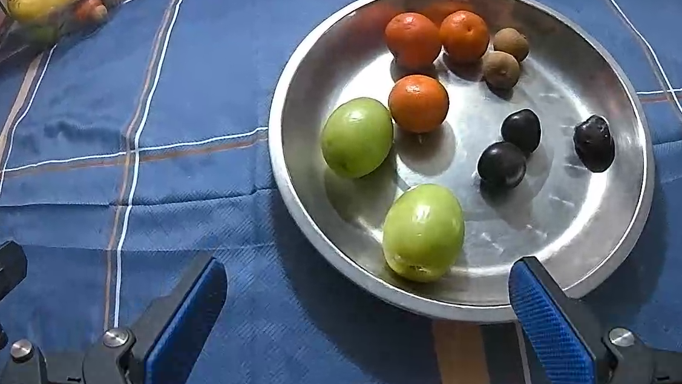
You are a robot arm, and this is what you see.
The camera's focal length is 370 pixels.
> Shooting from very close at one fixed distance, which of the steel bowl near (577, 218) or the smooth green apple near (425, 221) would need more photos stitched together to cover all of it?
the steel bowl
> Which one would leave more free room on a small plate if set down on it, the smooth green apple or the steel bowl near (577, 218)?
the smooth green apple
